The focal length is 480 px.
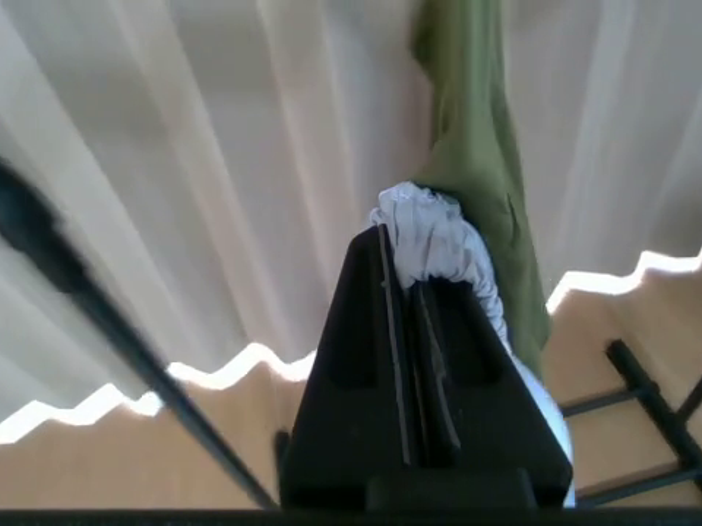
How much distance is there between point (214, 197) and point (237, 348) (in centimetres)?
39.1

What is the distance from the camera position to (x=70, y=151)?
59.1 centimetres

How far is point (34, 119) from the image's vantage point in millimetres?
553

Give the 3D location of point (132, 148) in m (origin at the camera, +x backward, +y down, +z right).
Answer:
(-0.606, -0.146, -0.279)

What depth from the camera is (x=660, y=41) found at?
66.0cm

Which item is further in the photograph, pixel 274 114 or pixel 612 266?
pixel 612 266

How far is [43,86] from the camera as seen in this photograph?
0.530 metres

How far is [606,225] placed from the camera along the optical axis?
920 mm

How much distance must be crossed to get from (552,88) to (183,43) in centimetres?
50.4

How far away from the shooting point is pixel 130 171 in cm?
62.9

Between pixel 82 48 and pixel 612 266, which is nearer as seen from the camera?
pixel 82 48

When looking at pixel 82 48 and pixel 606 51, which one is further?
pixel 606 51

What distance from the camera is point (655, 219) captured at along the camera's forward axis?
931mm

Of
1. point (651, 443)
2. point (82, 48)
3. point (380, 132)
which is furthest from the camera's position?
point (651, 443)

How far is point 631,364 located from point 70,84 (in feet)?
3.360

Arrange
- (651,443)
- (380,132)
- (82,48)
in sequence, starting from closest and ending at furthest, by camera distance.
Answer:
(82,48), (380,132), (651,443)

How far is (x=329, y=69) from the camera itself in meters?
0.572

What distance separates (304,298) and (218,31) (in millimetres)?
484

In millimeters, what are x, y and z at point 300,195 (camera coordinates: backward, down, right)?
(-709, -101, -75)

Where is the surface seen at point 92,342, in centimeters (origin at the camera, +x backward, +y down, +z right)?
(-86.1, 14.6, -46.9)

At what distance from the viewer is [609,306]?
101.8 cm

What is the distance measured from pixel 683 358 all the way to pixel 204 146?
0.967 meters

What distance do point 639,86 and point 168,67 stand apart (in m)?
0.673
